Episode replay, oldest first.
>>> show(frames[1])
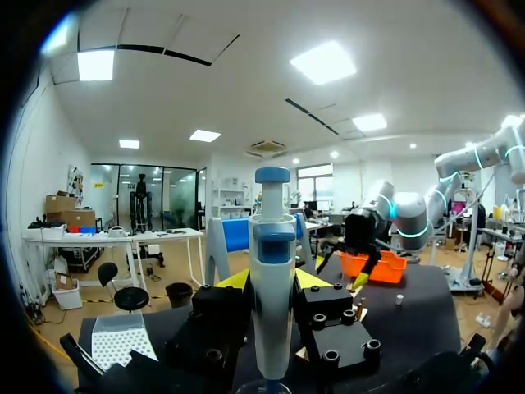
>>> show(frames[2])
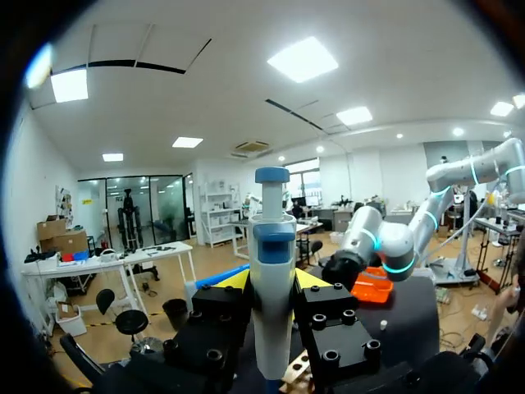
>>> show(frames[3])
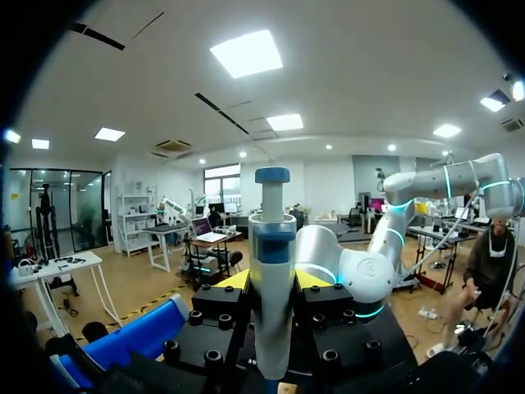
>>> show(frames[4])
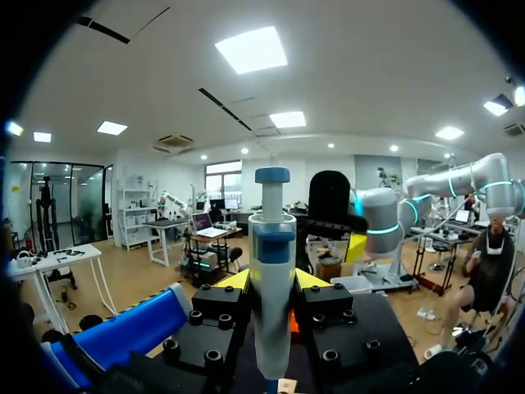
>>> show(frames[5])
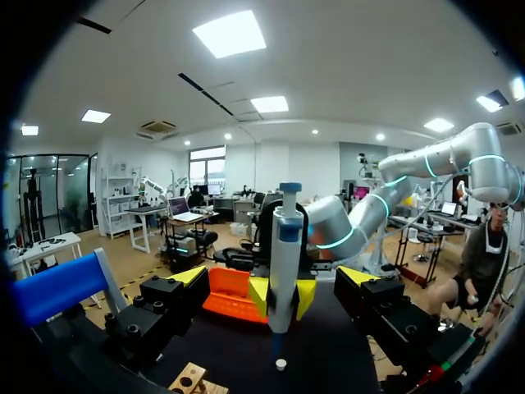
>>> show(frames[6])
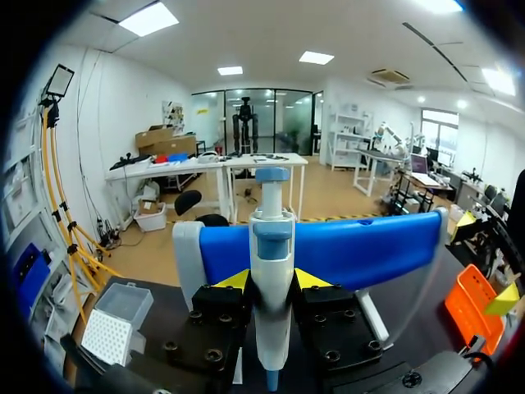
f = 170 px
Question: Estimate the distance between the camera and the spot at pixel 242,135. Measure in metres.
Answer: around 2.73 meters

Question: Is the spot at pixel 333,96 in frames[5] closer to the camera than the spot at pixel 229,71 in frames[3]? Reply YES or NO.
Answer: NO

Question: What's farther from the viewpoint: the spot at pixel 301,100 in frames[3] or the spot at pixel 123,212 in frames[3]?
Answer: the spot at pixel 123,212 in frames[3]

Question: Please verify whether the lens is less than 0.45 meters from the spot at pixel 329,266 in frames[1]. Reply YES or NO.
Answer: NO

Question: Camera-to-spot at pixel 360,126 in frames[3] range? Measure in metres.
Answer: around 2.98 meters

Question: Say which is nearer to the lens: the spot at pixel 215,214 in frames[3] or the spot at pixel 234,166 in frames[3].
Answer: the spot at pixel 215,214 in frames[3]

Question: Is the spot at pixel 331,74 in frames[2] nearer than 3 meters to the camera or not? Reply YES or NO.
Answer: YES

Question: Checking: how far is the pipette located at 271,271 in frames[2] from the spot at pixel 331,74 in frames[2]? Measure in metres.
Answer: around 2.35 meters

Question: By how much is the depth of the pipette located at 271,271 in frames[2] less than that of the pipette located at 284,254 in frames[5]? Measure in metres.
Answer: 0.05 meters

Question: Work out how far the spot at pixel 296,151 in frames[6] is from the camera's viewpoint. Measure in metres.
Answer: around 5.71 meters

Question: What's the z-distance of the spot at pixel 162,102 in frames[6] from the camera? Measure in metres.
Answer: around 2.84 meters

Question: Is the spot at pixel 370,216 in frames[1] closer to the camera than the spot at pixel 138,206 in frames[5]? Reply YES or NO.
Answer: YES

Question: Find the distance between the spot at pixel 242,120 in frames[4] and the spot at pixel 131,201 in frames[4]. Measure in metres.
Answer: around 3.42 meters

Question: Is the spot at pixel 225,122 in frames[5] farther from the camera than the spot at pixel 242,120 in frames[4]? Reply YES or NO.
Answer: YES

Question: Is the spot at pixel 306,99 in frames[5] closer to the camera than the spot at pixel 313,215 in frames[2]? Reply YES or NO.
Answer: YES

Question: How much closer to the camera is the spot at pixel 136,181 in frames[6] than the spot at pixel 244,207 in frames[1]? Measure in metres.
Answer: 2.93 meters

